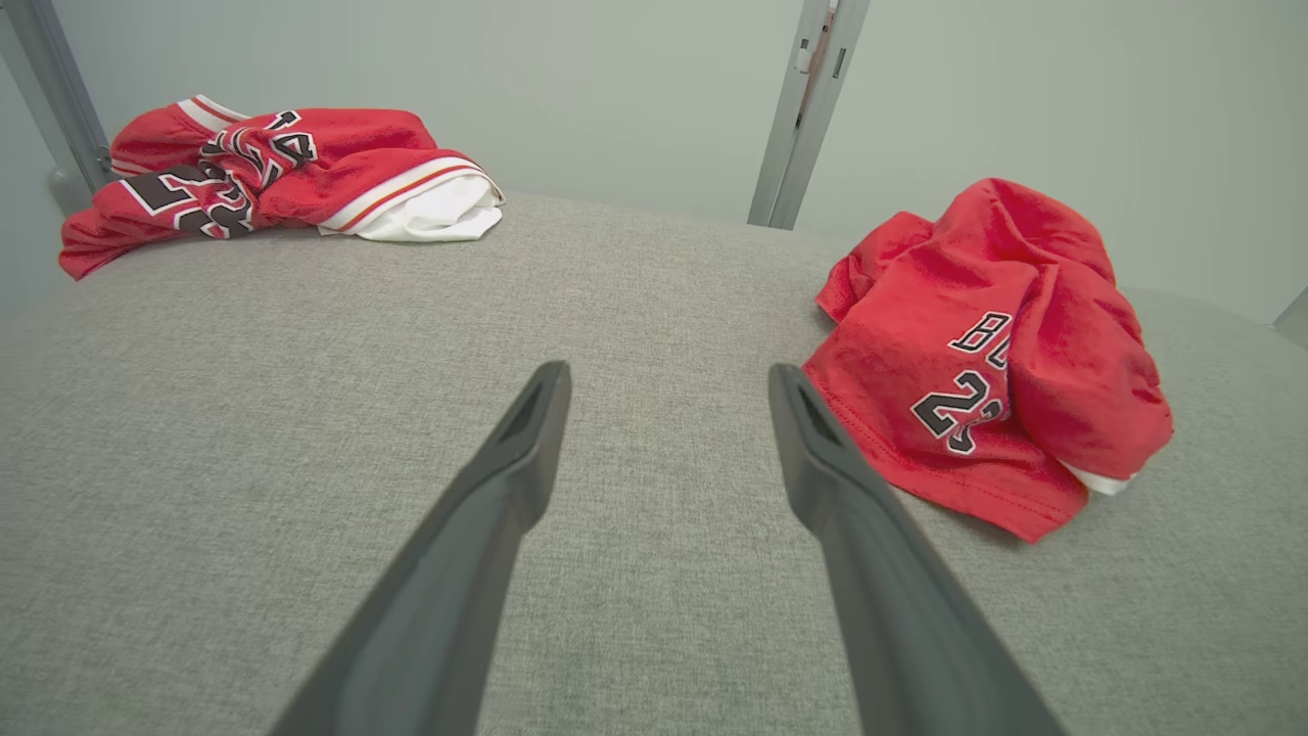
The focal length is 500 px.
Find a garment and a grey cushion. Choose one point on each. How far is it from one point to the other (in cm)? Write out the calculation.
Garment: at (983, 374), depth ≈ 21.0 cm
Grey cushion: at (261, 384), depth ≈ 22.1 cm
Gap in the image plane ≈ 31.7 cm
Depth gap = 22.1 − 21.0 = 1.1 cm
Distance = √(gap in the image plane² + depth gap²) = √(31.7² + 1.1²) = 31.7 cm
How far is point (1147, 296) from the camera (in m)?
0.471
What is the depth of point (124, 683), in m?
0.135
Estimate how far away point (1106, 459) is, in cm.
19.6
